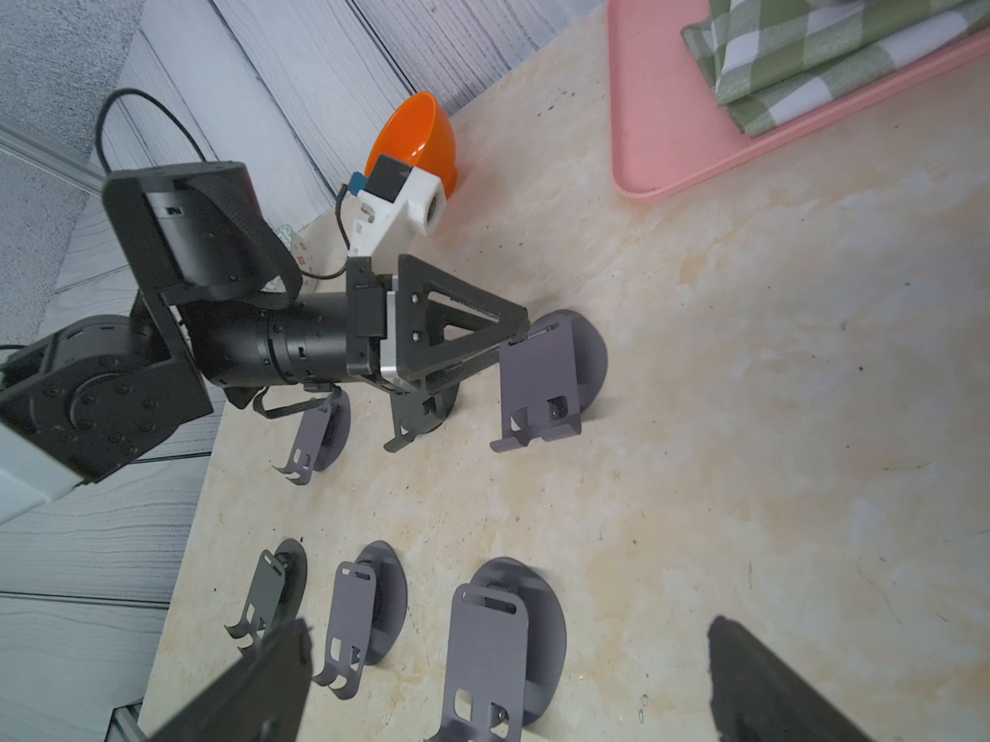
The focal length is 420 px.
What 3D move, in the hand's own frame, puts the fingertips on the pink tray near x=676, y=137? right by 108 millimetres, up by 107 millimetres and forward by 254 millimetres
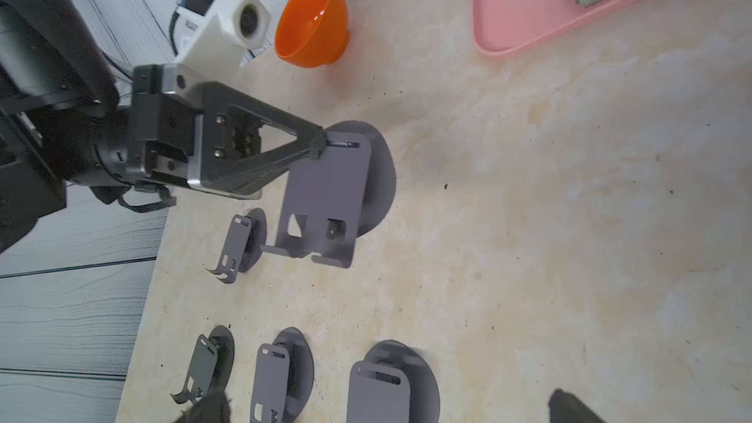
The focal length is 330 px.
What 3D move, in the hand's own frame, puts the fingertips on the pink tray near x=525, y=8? right by 110 millimetres, up by 107 millimetres and forward by 251 millimetres
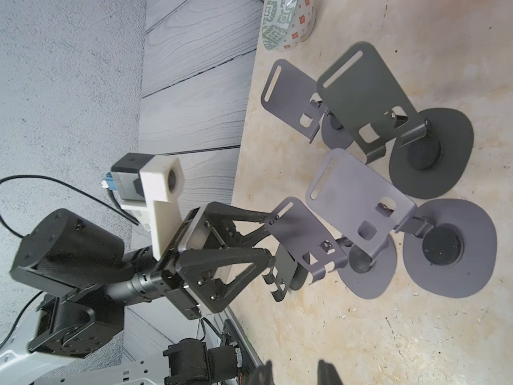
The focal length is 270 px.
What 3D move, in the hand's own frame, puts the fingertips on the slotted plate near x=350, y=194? right by 44 millimetres, up by 4 millimetres and forward by 144 millimetres
